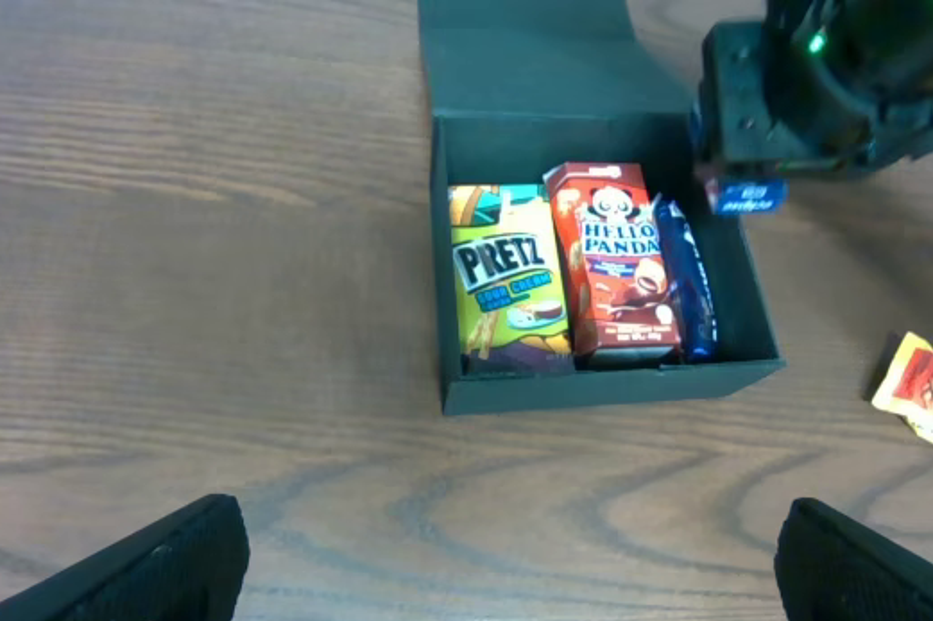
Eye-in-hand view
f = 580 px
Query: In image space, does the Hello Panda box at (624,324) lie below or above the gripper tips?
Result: Above.
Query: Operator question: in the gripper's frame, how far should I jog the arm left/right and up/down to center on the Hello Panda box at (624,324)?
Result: Right by 7.4 cm, down by 9.3 cm.
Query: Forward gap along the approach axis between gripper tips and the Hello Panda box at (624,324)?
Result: 26.3 cm.
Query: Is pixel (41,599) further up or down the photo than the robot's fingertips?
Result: Down.
